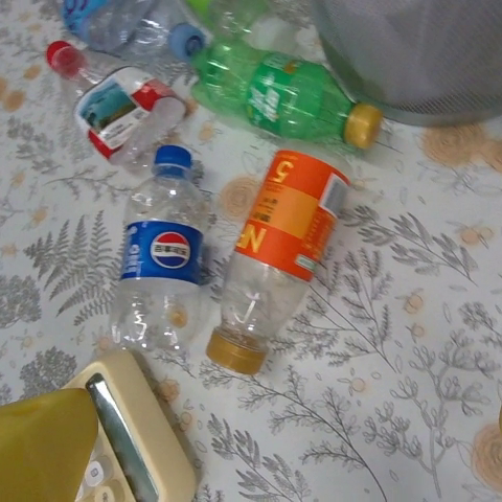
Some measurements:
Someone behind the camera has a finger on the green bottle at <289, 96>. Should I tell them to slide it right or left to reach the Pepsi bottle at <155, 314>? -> left
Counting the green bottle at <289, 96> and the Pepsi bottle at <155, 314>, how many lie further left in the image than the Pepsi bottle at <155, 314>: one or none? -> none
